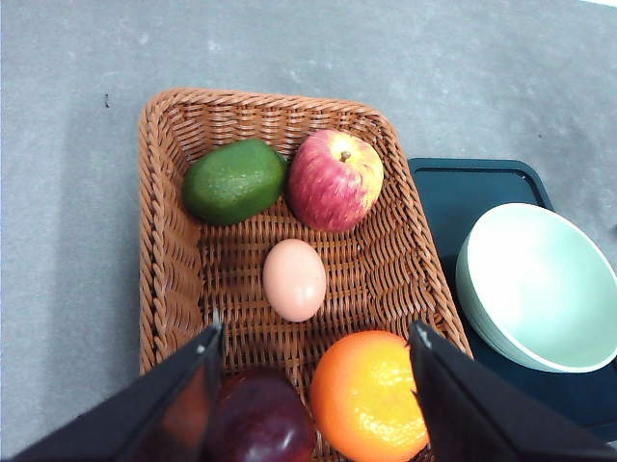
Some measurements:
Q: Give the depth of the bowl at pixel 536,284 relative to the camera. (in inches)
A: About 15.8in.
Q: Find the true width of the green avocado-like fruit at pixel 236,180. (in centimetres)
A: The green avocado-like fruit at pixel 236,180: about 5.3cm.
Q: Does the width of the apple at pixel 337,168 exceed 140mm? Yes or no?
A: No
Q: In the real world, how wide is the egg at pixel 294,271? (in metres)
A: Looks like 0.043m.
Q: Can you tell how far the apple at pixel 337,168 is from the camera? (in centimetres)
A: It's roughly 30.5cm from the lens.
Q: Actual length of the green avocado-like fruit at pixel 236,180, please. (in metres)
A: Estimated 0.078m.
